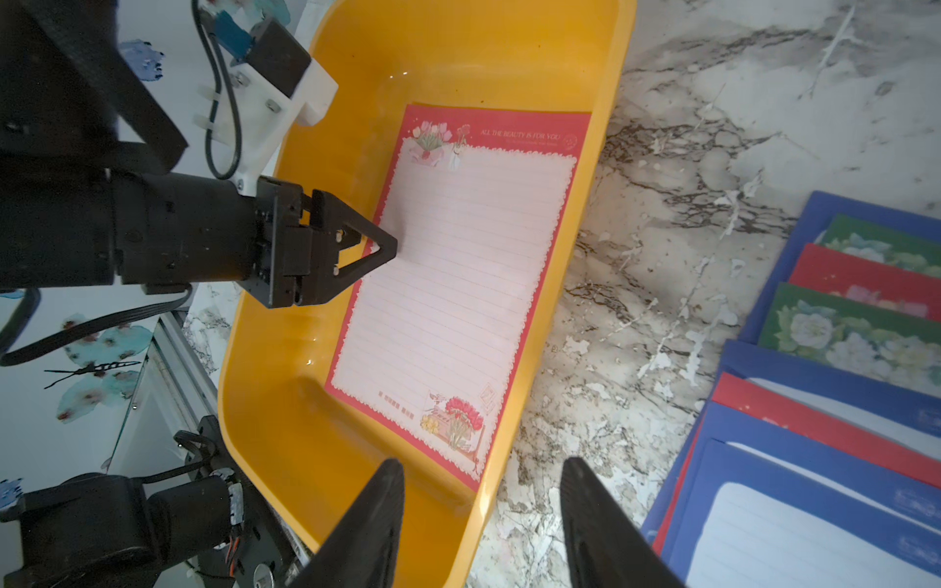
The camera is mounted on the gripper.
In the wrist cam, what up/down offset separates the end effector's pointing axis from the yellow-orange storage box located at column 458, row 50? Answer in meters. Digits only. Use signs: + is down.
-0.130
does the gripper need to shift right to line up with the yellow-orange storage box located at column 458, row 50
no
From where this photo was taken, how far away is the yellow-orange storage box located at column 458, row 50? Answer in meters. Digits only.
0.257
